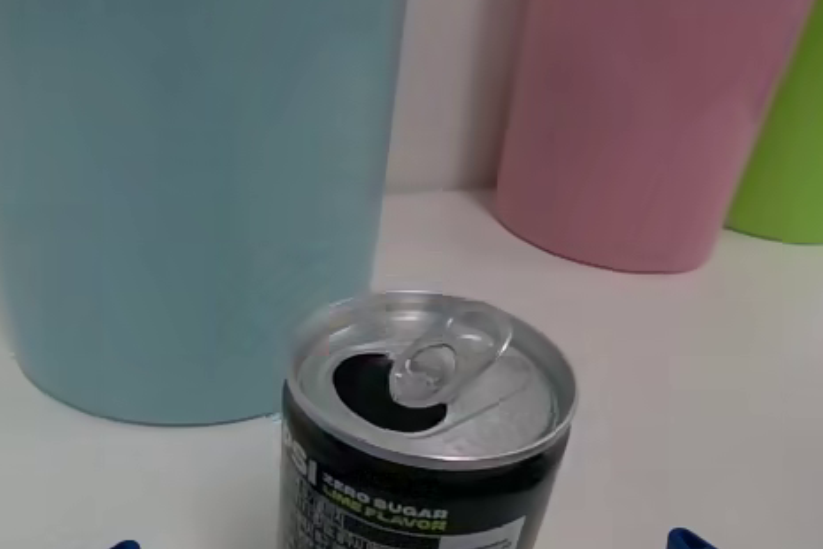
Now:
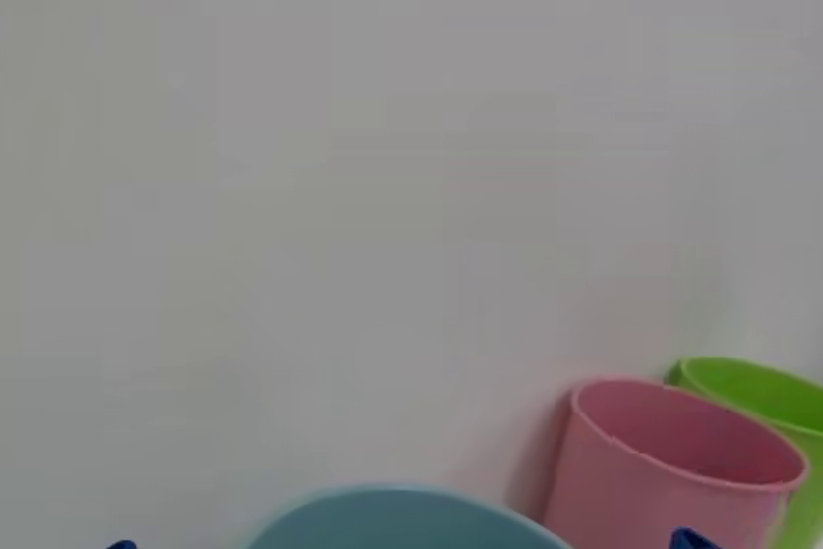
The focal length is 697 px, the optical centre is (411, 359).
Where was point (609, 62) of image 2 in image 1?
out of view
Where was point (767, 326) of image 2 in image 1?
out of view
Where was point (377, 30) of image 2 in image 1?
out of view
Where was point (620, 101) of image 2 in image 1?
out of view
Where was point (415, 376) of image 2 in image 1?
out of view
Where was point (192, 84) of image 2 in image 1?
out of view
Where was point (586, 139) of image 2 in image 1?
out of view
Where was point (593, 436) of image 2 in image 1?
out of view
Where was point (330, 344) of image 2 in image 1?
out of view
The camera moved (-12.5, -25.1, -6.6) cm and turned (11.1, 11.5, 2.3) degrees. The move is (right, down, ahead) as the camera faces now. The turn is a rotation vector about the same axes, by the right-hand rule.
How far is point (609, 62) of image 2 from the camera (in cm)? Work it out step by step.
In image 1: out of view, so can't triangulate
Estimated depth ≈ 44.2 cm
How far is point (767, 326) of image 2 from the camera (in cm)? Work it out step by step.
In image 1: out of view, so can't triangulate
Estimated depth ≈ 74.7 cm
